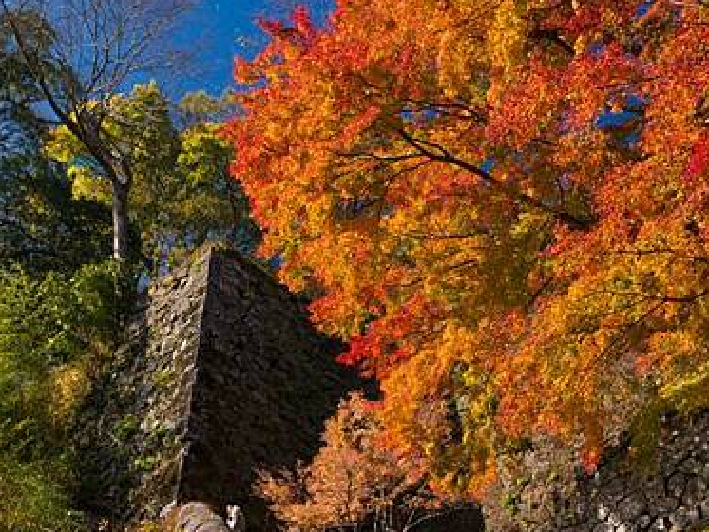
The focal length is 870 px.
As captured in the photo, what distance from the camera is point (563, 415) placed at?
26.6ft

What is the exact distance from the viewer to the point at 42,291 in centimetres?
1630

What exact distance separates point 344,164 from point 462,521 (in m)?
9.47

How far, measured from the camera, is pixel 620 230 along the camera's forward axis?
256 inches

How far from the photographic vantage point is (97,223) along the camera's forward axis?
73.9 feet

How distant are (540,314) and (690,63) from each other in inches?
101

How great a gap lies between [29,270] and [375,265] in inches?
594

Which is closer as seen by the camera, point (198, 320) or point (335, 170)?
point (335, 170)

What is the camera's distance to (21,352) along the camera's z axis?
1387 centimetres

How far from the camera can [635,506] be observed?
36.6ft

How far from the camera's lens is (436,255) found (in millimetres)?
8586

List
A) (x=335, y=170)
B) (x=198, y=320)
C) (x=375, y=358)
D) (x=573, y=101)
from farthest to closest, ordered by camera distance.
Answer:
(x=198, y=320) → (x=375, y=358) → (x=335, y=170) → (x=573, y=101)

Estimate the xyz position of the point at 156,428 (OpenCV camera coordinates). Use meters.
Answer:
(-3.09, 2.54, 13.29)

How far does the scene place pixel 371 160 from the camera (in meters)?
7.86

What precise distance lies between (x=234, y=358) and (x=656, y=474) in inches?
279

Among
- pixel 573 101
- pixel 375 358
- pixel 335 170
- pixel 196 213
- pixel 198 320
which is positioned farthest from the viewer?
pixel 196 213

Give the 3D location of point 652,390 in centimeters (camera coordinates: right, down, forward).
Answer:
(390, 164, 1142)

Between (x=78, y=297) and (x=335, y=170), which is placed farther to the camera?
(x=78, y=297)

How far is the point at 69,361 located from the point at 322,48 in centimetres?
1017

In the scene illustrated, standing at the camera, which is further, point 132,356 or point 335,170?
point 132,356

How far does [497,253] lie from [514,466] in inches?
230

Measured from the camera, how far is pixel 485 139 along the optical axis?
311 inches

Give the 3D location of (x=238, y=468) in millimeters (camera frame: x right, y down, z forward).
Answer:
(-1791, 3126, 13146)
